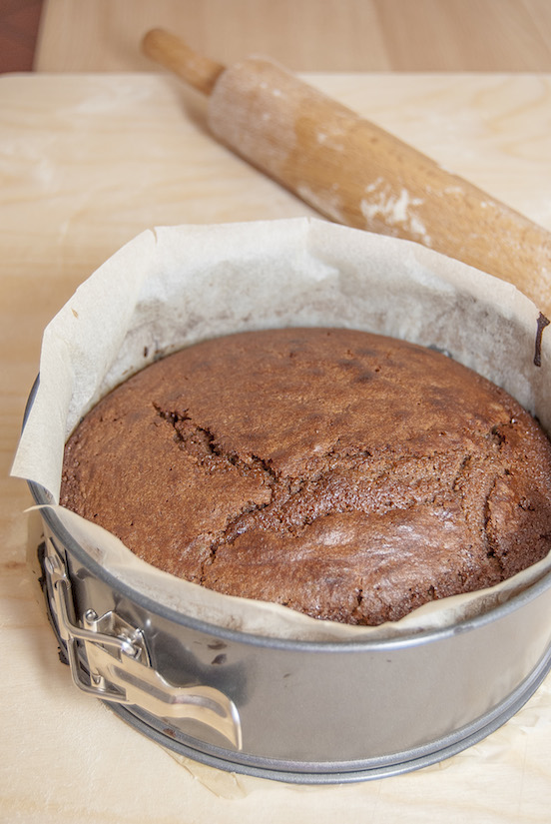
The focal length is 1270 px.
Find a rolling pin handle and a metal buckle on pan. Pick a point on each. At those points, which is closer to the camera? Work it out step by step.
Rolling pin handle: at (182, 60), depth ≈ 81.8 cm
Metal buckle on pan: at (129, 664), depth ≈ 48.9 cm
Comparison: 48.9 < 81.8
Closer to the camera: metal buckle on pan
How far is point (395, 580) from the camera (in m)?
0.50
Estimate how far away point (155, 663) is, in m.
0.50
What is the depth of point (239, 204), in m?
0.76
